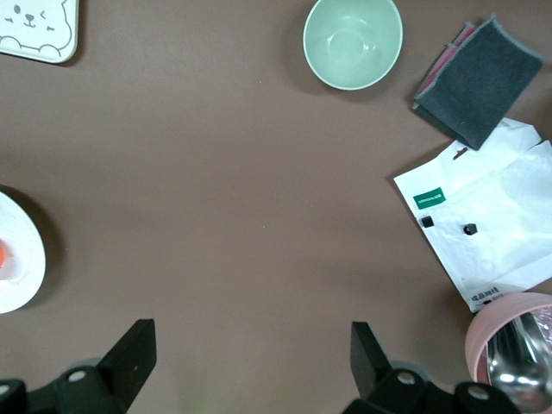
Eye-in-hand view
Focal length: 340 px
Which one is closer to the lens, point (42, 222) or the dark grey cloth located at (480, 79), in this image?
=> The closer one is the dark grey cloth located at (480, 79).
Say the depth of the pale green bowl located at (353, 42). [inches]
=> Around 17.5 in.
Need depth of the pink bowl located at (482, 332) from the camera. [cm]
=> Looks like 46.7 cm.
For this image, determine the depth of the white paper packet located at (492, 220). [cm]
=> Its depth is about 50.0 cm.
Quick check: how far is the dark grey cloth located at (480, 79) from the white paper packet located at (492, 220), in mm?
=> I'd say 205 mm.
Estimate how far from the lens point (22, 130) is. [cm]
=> About 50.3 cm.
